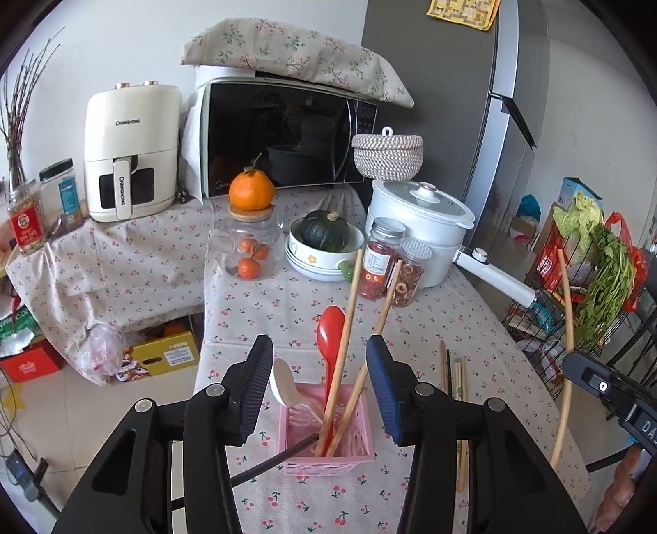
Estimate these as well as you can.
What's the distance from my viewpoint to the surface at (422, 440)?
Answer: 0.055 m
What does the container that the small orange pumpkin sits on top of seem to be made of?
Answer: clear glass or plastic
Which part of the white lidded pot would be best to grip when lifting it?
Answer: its long side handle
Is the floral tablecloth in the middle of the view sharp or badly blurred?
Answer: fairly sharp
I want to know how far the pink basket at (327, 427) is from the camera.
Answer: 0.203 m
